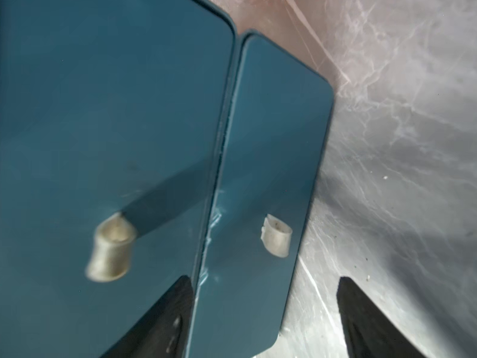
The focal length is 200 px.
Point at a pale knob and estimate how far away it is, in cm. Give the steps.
Position in the image: (276, 236)
Edges: (272, 254), (278, 219)
Size in the image = √((278 - 272)² + (254 - 219)²) = 36 px
True size ≈ 1.9 cm
Distance = focal length · true size / size in the image = 200 · 1.9 / 36 = 10.6 cm
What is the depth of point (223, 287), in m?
0.115
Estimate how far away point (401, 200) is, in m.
0.104
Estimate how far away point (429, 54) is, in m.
0.101
